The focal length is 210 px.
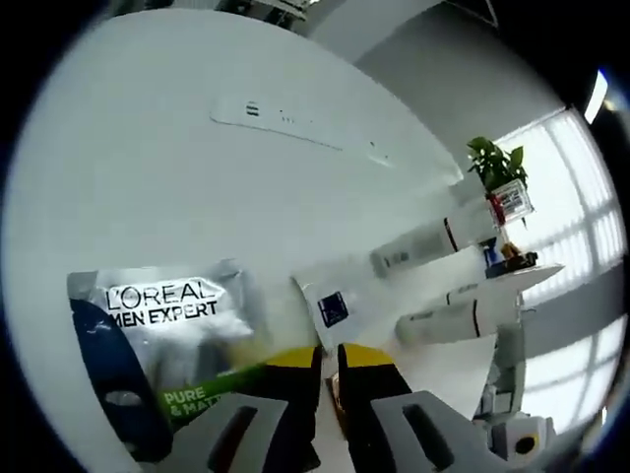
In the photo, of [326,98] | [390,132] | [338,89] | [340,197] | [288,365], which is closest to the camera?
[288,365]

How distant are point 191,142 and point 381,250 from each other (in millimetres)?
161

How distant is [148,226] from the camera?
6.8 centimetres

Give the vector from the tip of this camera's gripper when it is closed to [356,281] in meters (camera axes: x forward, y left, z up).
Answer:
(0.016, -0.025, 0.027)

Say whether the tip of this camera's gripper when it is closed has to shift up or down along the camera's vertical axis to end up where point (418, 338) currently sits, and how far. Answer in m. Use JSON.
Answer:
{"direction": "down", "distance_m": 0.026}

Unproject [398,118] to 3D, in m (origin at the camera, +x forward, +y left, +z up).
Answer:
(0.433, -0.188, 0.326)

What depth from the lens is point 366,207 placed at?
177mm

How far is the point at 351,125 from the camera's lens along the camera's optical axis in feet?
0.748

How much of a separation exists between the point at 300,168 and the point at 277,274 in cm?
8.0

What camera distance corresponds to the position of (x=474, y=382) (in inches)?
10.17

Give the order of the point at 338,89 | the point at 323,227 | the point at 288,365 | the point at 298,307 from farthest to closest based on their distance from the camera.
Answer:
the point at 338,89, the point at 323,227, the point at 298,307, the point at 288,365

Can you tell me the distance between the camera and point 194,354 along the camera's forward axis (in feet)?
0.213

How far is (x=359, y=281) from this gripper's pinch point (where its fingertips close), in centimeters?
4.2

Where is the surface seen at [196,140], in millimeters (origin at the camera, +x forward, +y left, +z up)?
(95, 76, 63)

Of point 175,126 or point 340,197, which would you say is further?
point 340,197

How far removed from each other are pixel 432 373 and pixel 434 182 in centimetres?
37.6

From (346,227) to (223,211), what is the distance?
0.283ft

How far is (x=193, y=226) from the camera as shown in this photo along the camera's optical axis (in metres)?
0.083

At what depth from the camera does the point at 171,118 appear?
0.281 ft

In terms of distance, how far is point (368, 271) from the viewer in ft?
0.497

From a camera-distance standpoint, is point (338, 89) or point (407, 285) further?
point (338, 89)

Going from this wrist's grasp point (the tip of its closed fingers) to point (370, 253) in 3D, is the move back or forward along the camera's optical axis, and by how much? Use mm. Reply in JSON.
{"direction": "forward", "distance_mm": 35}

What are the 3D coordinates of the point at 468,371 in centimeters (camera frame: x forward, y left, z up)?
(23.9, -24.0, -20.7)

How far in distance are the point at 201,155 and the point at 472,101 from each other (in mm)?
2382

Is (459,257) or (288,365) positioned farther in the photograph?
(459,257)

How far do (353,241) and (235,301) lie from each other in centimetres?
9.4

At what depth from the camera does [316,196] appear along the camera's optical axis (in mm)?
142
